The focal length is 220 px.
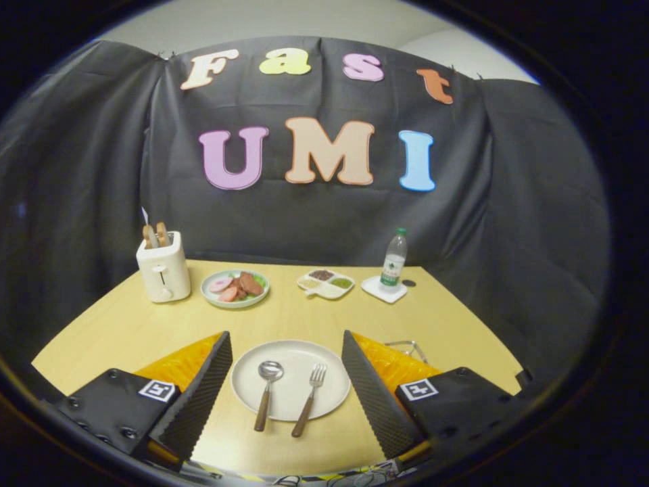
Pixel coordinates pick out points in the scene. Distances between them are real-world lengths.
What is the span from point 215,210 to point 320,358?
686mm

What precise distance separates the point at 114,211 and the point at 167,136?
1.384ft

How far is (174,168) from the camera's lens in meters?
0.681

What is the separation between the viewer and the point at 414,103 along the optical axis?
0.740m

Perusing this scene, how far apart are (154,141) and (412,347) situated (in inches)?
47.33

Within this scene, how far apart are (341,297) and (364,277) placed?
0.178 metres

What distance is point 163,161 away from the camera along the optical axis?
663 mm

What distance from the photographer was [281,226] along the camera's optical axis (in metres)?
0.809

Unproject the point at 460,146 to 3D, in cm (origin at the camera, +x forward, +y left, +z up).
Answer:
(81.1, -66.6, 52.7)

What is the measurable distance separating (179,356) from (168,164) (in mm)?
907

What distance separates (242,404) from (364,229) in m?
0.763

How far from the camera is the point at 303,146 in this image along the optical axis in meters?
0.739

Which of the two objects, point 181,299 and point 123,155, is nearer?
point 181,299

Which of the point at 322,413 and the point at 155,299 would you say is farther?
the point at 155,299

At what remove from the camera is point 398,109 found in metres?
0.741

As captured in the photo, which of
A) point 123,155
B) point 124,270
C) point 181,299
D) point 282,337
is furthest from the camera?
point 124,270

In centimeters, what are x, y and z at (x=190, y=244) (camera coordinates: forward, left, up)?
(77.2, 53.4, 0.0)

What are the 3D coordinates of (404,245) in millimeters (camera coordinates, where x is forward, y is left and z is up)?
(643, -244, -4)

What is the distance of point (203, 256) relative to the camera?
2.602 feet

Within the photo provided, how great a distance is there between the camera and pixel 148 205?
0.698 m

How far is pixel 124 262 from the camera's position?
66.4 centimetres

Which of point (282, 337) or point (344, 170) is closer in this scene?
point (282, 337)

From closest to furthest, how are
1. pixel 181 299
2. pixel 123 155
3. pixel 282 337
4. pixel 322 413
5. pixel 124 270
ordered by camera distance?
pixel 322 413
pixel 282 337
pixel 181 299
pixel 123 155
pixel 124 270
